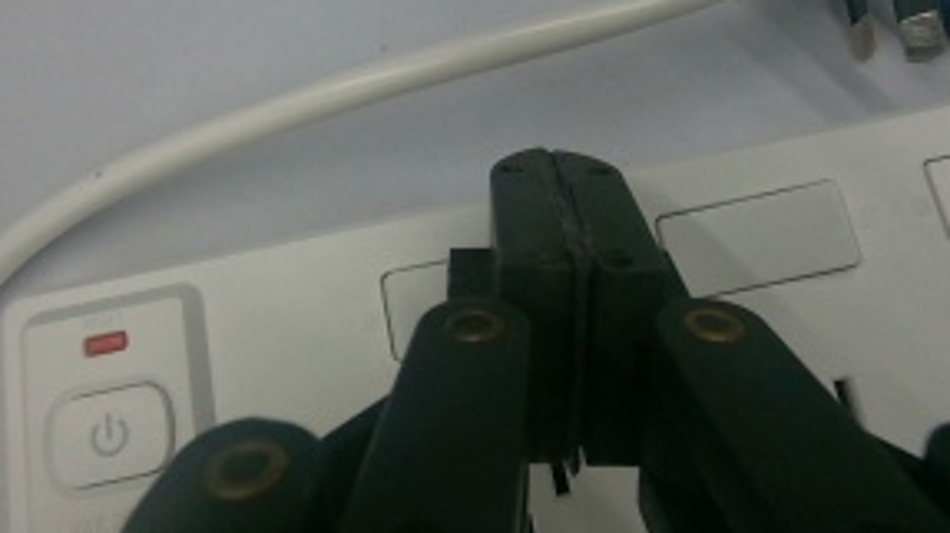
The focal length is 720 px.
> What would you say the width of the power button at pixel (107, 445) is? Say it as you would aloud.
Two centimetres
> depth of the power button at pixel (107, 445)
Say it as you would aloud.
Eleven centimetres
